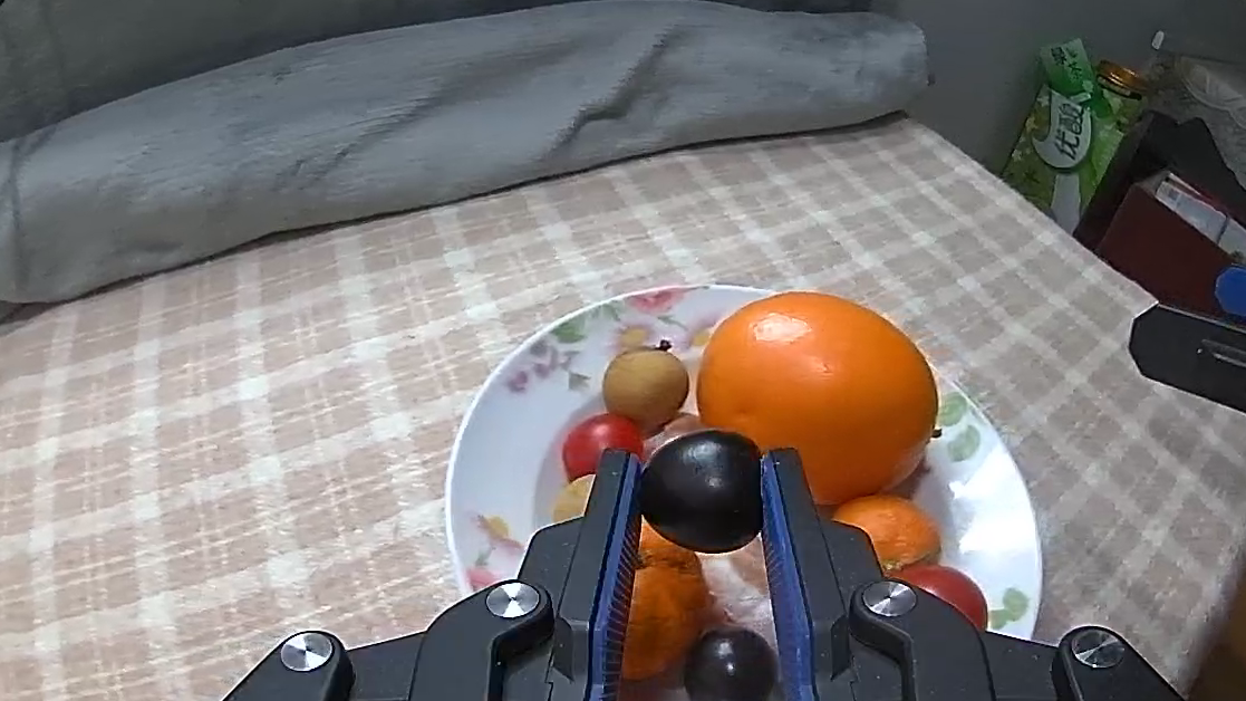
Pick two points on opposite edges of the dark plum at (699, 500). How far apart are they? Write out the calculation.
Real size ≈ 2.2 cm
Edges: (698, 431), (701, 553)
Size in the image = √((701 − 698)² + (553 − 431)²) = 122 px
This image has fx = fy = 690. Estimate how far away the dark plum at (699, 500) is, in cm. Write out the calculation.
Depth = focal length × real size ÷ size in the image = 690 × 2.2 ÷ 122 = 12.4 cm
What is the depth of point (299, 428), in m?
0.209
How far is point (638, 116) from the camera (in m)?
0.371
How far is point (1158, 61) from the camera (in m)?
0.902
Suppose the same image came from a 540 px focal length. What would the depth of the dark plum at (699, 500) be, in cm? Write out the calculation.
Depth = focal length × real size ÷ size in the image = 540 × 2.2 ÷ 122 = 9.7 cm
